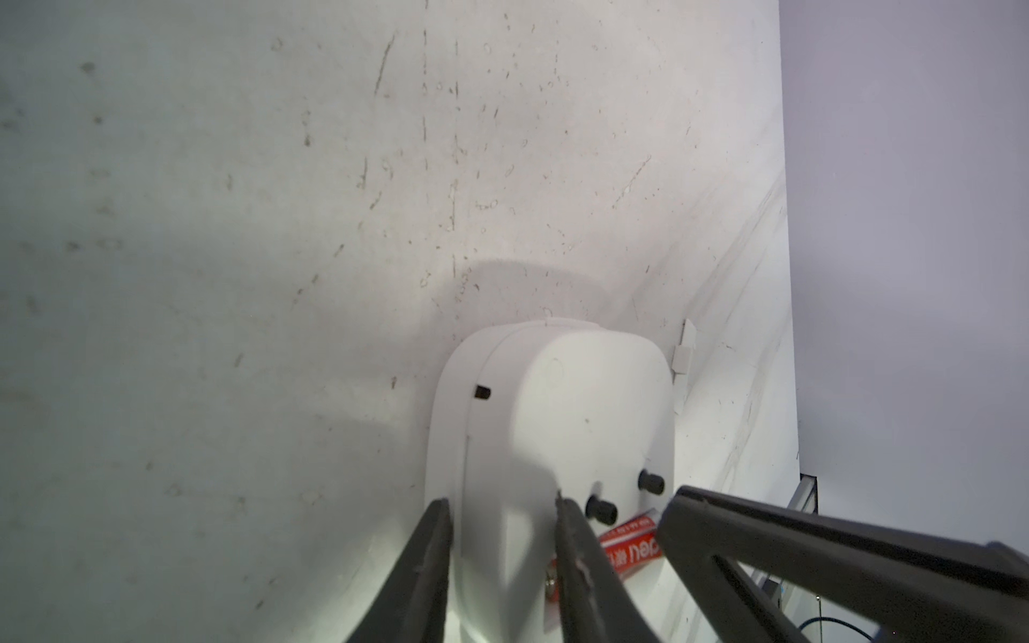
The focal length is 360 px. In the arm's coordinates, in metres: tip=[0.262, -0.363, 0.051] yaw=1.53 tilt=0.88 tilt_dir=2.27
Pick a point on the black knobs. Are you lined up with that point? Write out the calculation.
Black knobs: pixel (601, 507)
Spot straight below the gripper: (506, 521)
Error right in the image ≈ 0.028 m
Error up in the image ≈ -0.001 m
Image right, in the arm's axes = (cos(yaw), sin(yaw)) = (cos(1.53), sin(1.53)) = (0.041, 0.999)
Image up, in the arm's axes = (-sin(yaw), cos(yaw)) = (-0.999, 0.041)
Move = error right · image right + error up · image up = 0.028 · (0.041, 0.999) + (-0.001) · (-0.999, 0.041) = (0.002, 0.028) m
New position = tip + move = (0.262, -0.363) + (0.002, 0.028) = (0.264, -0.335) m
Distance to move = √(0.002² + 0.028²) = 0.028 m
Lined up (within 0.02 m)? 0.028 ≥ 0.02, so no
